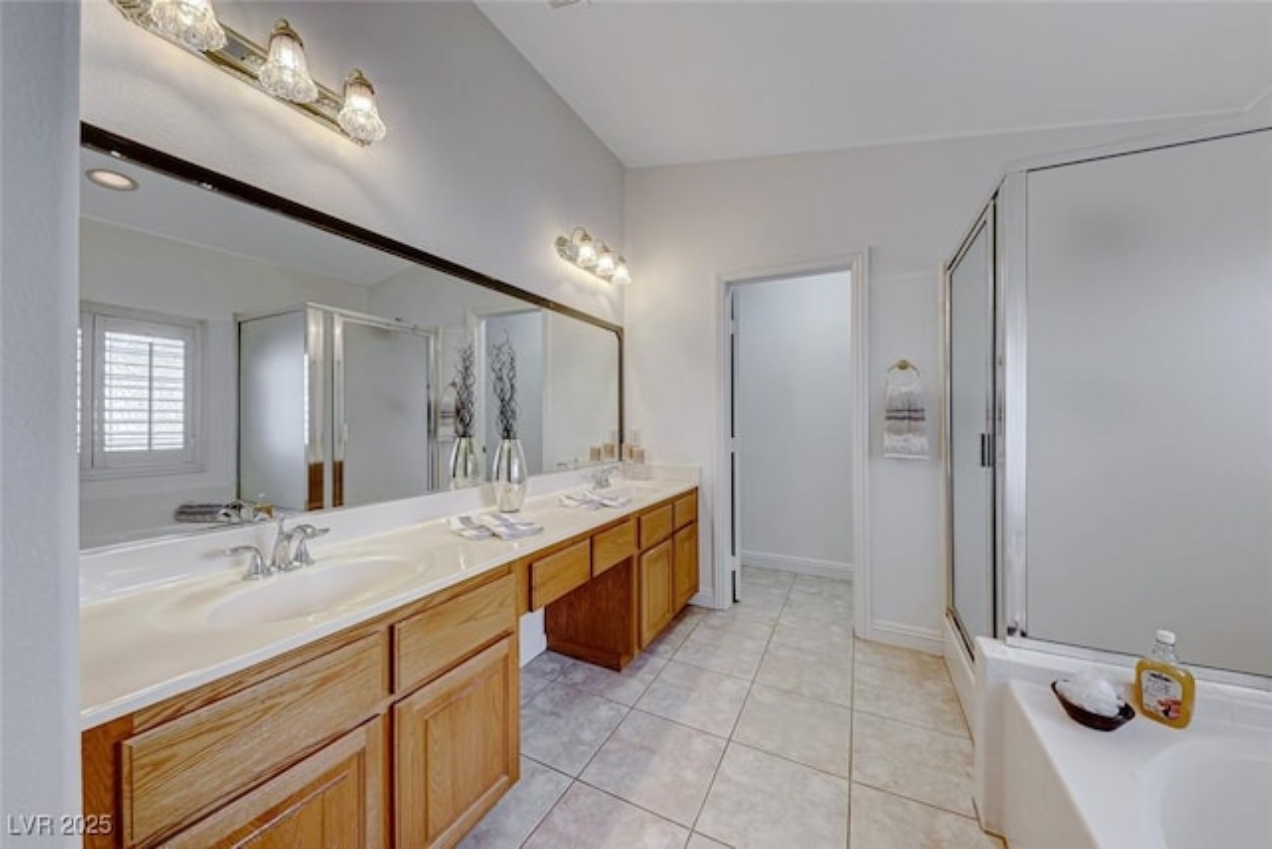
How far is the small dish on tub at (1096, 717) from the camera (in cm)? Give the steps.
Opposite edges: (1051, 690), (1135, 714)
Actual span ≈ 21.4 cm
Span in the image = √((1135 − 1051)² + (714 − 690)²) = 87 px
Focal length ≈ 460 px
Distance from the camera = focal length × actual span / span in the image = 460 × 21.4 / 87 = 113.1 cm
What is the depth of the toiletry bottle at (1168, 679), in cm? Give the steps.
Opposite edges: (1169, 630), (1161, 724)
Actual span ≈ 23.4 cm
Span in the image = √((1169 − 1161)² + (724 − 630)²) = 94 px
Distance from the camera = focal length × actual span / span in the image = 460 × 23.4 / 94 = 114.5 cm
